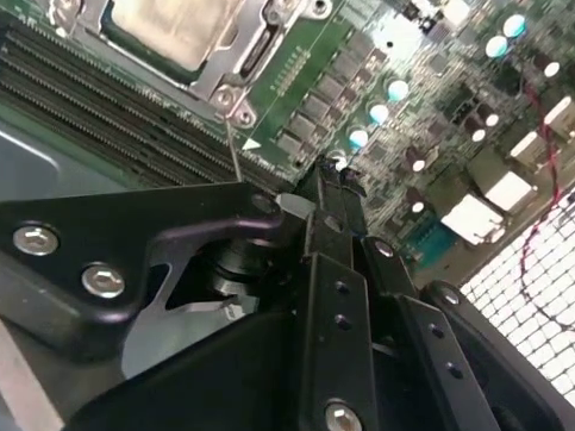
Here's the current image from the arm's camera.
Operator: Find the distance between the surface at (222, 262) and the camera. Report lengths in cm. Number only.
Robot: 10.7
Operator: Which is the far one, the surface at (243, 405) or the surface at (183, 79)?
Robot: surface at (183, 79)
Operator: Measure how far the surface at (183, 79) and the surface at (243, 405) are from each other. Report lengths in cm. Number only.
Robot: 15.9
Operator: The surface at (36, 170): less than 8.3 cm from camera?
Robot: no
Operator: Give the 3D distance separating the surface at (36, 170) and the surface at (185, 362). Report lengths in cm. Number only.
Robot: 17.2
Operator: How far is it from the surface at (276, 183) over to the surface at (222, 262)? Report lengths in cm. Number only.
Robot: 12.1
